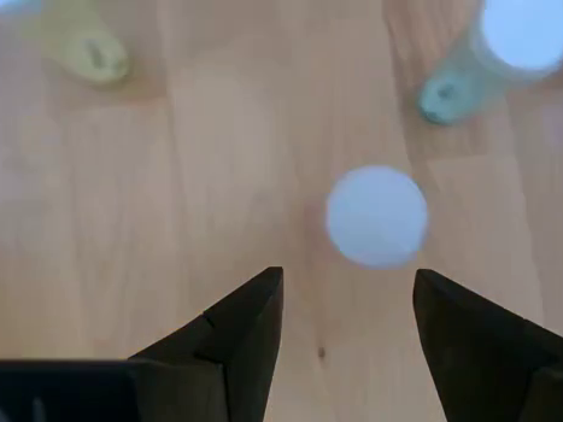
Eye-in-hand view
Specify the displacement of the fingertips to the small bottle at (x=510, y=50), resolved along the gripper's left-right, up-down and forward-back axes. (in centimetres) Roughly is fine.
=> 4 centimetres to the right, 6 centimetres up, 2 centimetres forward.
Specify the displacement of the fingertips to the white cap at (x=526, y=25), resolved along the gripper's left-right, up-down and forward-back axes. (in centimetres) Roughly is fine.
=> 5 centimetres to the right, 7 centimetres up, 2 centimetres forward.
